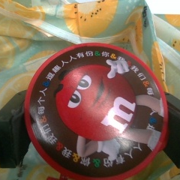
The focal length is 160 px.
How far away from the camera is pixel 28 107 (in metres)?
0.062

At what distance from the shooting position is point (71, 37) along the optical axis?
12.8 cm

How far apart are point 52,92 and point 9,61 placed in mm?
102

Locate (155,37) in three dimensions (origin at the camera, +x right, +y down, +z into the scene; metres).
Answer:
(0.041, -0.033, 0.105)

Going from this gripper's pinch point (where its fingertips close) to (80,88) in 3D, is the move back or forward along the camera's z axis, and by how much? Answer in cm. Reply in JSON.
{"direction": "back", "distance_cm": 5.0}

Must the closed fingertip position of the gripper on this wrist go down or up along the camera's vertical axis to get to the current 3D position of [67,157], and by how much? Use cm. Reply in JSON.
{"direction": "down", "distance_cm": 1.7}

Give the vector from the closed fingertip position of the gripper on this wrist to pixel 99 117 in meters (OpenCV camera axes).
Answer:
(0.004, 0.003, -0.053)

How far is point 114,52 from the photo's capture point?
0.070 metres

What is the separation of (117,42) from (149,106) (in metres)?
0.079

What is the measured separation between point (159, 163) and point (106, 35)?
0.092m

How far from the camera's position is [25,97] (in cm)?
6.4

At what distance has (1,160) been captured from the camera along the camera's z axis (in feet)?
0.211

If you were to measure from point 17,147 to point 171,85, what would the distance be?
94 mm

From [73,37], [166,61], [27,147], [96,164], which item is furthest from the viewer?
[73,37]

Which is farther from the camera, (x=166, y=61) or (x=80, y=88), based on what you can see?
(x=166, y=61)

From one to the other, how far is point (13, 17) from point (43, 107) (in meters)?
0.102

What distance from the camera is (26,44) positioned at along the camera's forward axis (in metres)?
0.146

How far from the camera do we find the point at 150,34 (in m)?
0.107

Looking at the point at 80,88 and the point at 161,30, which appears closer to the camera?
the point at 80,88

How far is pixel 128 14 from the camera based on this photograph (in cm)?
11.4

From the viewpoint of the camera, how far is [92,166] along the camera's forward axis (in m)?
0.055

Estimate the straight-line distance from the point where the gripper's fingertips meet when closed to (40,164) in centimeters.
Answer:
5.9

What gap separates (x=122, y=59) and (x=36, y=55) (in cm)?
10.0

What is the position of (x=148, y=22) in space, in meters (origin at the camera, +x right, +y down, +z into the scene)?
(0.037, -0.043, 0.107)

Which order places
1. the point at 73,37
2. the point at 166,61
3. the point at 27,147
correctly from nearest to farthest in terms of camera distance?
1. the point at 27,147
2. the point at 166,61
3. the point at 73,37

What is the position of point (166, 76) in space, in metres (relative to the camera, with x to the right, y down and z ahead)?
(0.048, -0.008, 0.107)

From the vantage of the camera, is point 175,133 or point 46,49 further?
point 46,49
